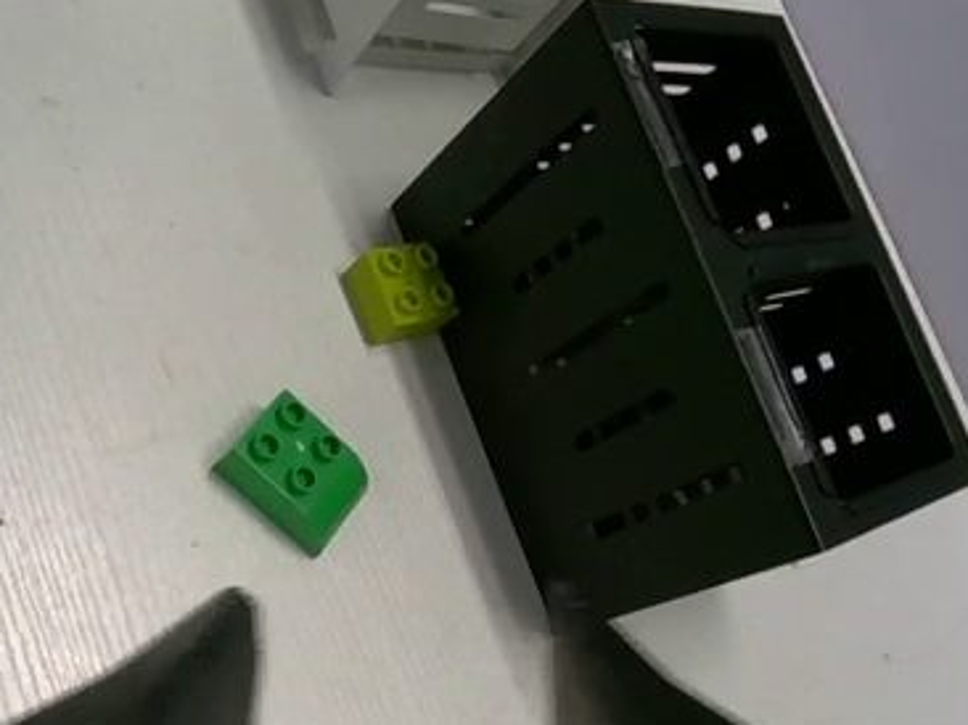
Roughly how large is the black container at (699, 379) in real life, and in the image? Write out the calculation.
Physical size ≈ 18.5 cm
Edge pixels: (549, 41), (777, 565)
Apparent size = √((777 − 549)² + (565 − 41)²) = 571 px
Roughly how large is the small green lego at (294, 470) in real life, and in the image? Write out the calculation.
Physical size ≈ 4.5 cm
Edge pixels: (250, 430), (346, 517)
Apparent size = √((346 − 250)² + (517 − 430)²) = 130 px
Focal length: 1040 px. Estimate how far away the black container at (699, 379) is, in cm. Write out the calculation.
Distance = focal length × physical size / apparent size = 1040 × 18.5 / 571 = 33.7 cm
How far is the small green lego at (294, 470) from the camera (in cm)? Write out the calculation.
Distance = focal length × physical size / apparent size = 1040 × 4.5 / 130 = 36.0 cm
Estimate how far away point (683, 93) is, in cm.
39.8
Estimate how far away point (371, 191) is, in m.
0.425
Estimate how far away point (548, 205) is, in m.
0.357
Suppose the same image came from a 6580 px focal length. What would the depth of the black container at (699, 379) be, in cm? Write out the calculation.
Distance = focal length × physical size / apparent size = 6580 × 18.5 / 571 = 213.2 cm
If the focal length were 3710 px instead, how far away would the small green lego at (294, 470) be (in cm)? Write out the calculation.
Distance = focal length × physical size / apparent size = 3710 × 4.5 / 130 = 128.4 cm
